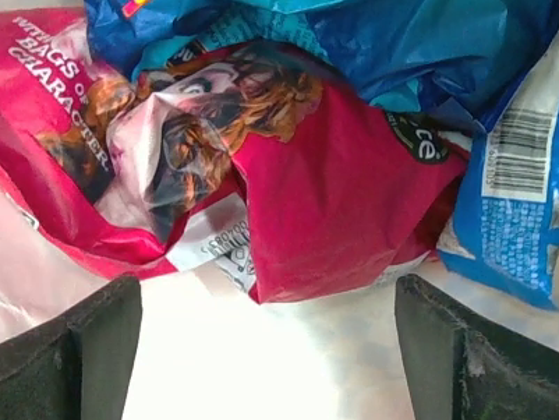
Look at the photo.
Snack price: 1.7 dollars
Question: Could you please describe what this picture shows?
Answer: Crumpled, shiny red-pink and blue plastic packaging lies on a pale surface, with two dark gripper fingers reaching in from the bottom corners.

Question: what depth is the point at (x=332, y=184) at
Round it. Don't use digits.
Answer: eighteen centimetres

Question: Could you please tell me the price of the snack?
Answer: 1.7 dollars

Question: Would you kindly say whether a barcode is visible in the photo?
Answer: Yes, a barcode can be seen on the packaging at the right.

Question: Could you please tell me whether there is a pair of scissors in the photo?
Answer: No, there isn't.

